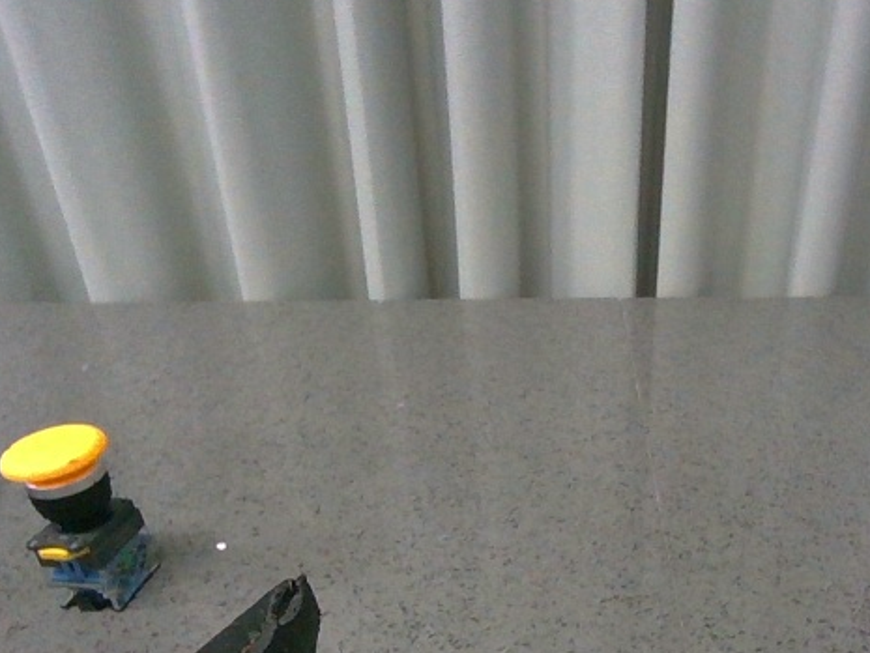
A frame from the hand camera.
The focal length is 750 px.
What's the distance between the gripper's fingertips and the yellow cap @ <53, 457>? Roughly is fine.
28 centimeters
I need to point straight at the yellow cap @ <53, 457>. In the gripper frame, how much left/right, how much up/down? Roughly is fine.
left 20 centimeters; down 9 centimeters
